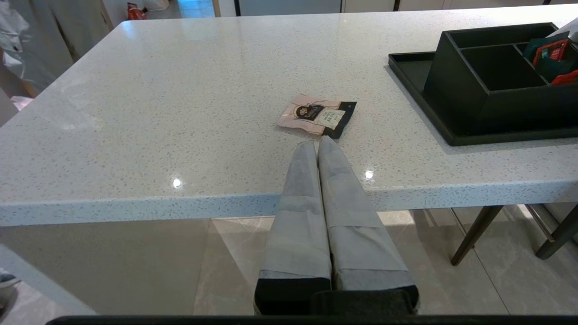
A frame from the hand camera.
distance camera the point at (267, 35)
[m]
0.64 metres.
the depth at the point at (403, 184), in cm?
32 centimetres.
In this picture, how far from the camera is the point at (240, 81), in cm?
49 centimetres.
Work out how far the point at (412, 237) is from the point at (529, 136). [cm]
100 centimetres.
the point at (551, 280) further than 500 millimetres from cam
Yes.
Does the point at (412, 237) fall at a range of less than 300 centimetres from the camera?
Yes.
